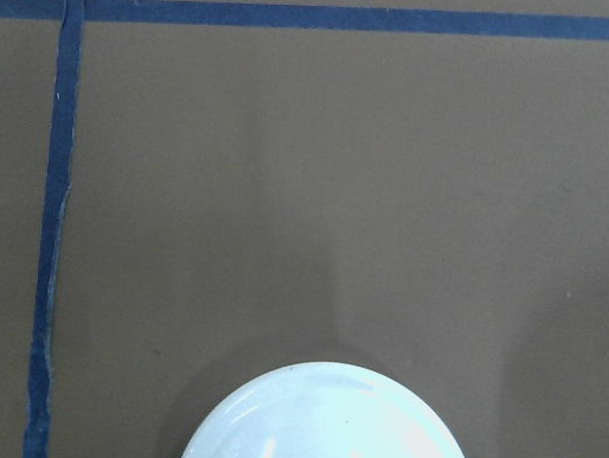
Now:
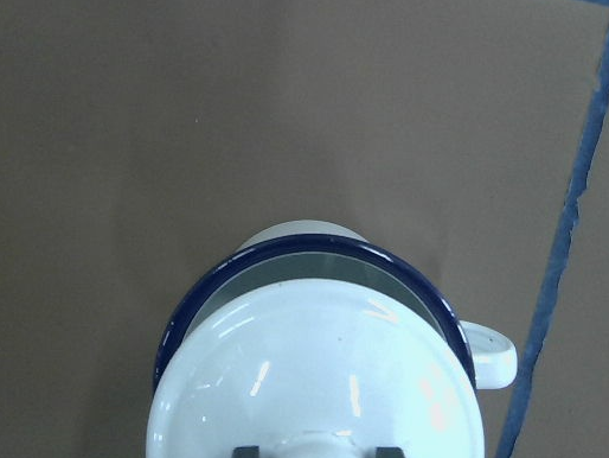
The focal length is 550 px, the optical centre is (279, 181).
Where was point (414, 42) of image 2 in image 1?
out of view
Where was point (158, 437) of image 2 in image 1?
out of view
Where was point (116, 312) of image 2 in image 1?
out of view
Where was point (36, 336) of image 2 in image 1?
out of view
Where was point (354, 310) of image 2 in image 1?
out of view
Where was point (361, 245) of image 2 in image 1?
out of view
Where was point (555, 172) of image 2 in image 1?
out of view
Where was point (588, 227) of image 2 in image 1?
out of view
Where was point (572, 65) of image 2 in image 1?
out of view
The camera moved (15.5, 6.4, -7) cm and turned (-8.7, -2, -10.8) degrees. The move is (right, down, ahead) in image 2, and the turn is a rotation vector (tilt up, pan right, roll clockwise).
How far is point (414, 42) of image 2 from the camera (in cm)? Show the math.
In image 1: out of view, so can't triangulate
Depth by eye ≈ 27.8 cm
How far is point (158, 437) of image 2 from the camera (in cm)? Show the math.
In image 1: out of view, so can't triangulate
Depth by eye ≈ 15.1 cm
